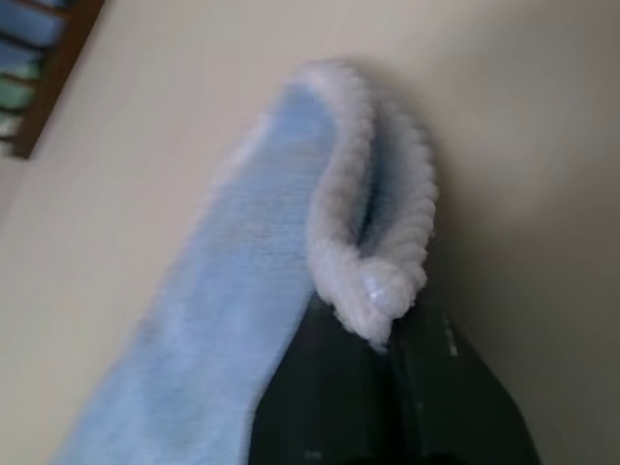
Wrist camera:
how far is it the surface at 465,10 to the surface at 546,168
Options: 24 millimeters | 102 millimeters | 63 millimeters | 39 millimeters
39 millimeters
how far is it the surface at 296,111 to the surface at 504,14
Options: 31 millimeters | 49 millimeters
49 millimeters
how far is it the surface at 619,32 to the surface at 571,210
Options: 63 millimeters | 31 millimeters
31 millimeters
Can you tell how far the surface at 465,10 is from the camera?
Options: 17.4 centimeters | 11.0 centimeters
11.0 centimeters
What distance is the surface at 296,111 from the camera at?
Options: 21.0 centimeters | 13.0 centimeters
13.0 centimeters
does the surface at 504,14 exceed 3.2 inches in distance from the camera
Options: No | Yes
Yes
